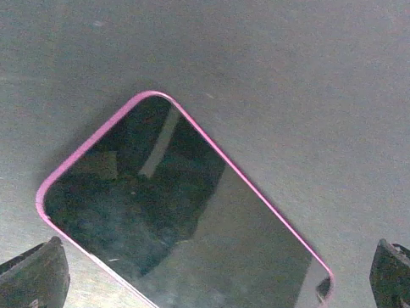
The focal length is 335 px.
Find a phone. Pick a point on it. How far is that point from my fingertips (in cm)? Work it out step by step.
Where the fingertips would meet: at (220, 262), depth ≈ 9.6 cm
Phone: at (184, 228), depth ≈ 15.1 cm
Forward = object depth - fingertip depth = 15.1 - 9.6 = 5.5 cm
Right of the fingertips ≈ -1.6 cm
Down from the fingertips ≈ 0.4 cm
Straight-line distance = √(forward² + right² + down²) = √(5.5² + (-1.6)² + 0.4²) = 5.7 cm
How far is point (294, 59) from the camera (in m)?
0.171
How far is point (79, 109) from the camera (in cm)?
13.7
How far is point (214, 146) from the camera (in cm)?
15.4
